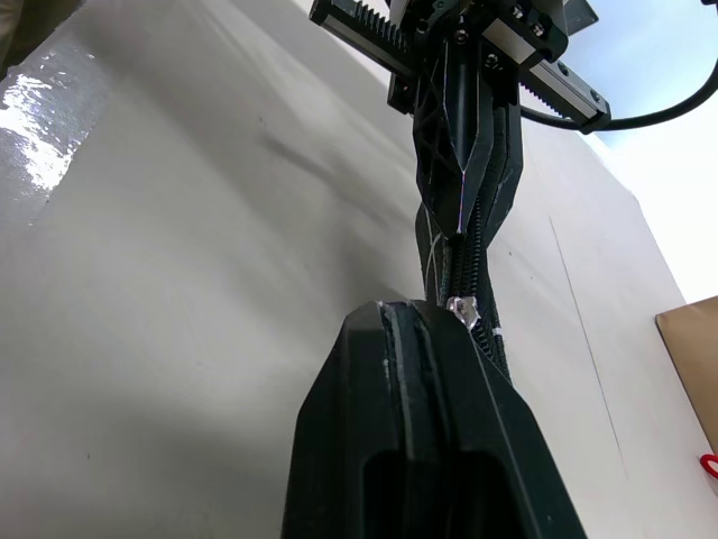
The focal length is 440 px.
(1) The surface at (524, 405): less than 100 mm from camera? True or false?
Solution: true
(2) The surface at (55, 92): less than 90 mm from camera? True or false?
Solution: false
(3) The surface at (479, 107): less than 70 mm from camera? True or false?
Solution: false
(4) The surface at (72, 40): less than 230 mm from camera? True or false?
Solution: true
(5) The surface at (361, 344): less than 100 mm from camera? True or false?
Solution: true
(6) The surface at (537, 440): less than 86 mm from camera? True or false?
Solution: true
